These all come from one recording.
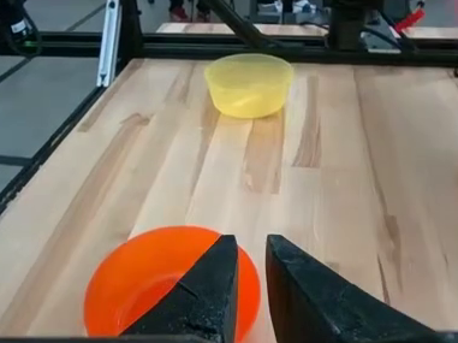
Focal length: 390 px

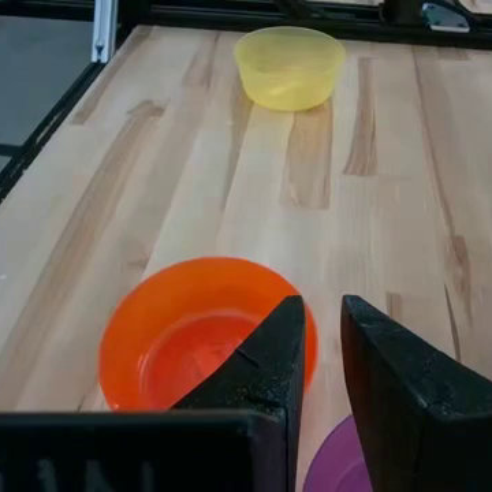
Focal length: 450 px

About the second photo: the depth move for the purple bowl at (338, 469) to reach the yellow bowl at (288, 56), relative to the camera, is farther
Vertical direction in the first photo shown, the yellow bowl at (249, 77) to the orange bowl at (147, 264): down.
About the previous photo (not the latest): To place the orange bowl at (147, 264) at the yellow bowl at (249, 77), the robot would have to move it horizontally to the right in the image.
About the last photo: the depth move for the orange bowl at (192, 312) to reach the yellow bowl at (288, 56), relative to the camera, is farther
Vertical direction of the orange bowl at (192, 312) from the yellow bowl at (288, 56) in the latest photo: down
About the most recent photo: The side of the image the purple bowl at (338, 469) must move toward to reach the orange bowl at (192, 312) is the left.
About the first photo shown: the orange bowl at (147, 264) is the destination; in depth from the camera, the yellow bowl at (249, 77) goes closer
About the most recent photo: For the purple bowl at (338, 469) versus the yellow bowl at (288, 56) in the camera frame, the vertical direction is down.
